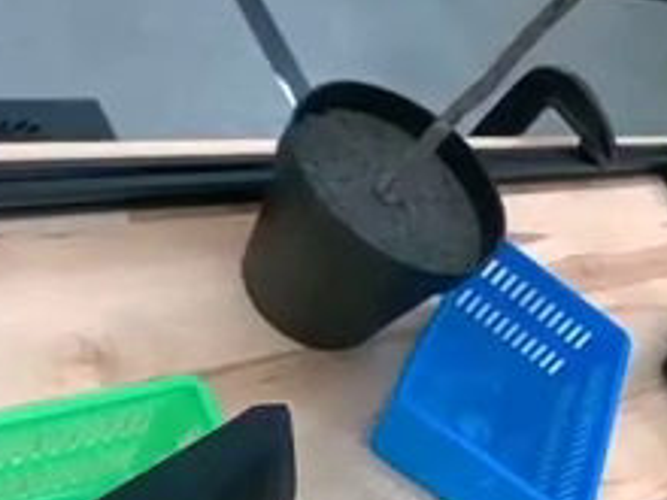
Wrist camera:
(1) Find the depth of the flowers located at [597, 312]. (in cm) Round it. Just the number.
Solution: Not in view.
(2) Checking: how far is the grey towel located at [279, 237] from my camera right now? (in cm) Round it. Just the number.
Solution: Not in the image.
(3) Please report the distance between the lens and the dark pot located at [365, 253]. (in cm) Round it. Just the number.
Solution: 44
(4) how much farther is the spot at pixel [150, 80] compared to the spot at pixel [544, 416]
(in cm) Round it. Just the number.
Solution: 134
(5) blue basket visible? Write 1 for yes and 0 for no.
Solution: 1
